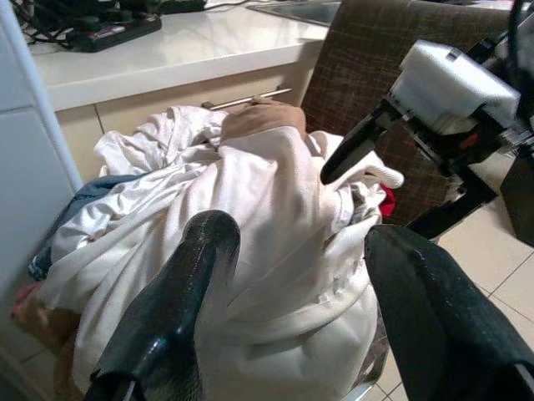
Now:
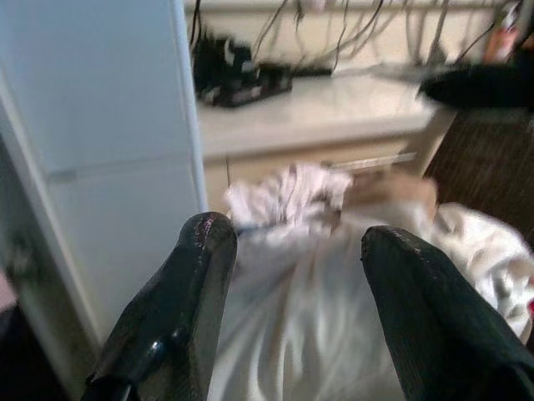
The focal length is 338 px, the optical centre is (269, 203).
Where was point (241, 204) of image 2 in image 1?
[118, 155]
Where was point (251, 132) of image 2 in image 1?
[119, 76]
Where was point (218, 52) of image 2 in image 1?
out of view
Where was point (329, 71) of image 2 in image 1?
[200, 5]
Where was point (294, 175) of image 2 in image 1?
[172, 120]
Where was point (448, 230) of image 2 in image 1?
[314, 153]
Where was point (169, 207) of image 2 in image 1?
[26, 166]
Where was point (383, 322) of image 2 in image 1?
on the gripper
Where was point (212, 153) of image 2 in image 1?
[76, 103]
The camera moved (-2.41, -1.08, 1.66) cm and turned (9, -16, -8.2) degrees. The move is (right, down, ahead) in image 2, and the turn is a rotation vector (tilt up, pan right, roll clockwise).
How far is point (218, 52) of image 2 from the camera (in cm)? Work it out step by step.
Match in image 1: out of view, so can't triangulate
Depth: about 80.8 cm
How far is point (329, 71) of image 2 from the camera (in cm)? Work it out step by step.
Match in image 1: (200, 5)
Lens distortion: small
With the camera's turn undone = (200, 5) rotated by (-9, 16, 8.2) degrees = (320, 71)
Shift in x = 320 - 329 = -9 px, too small to triangulate
Depth: about 95.0 cm
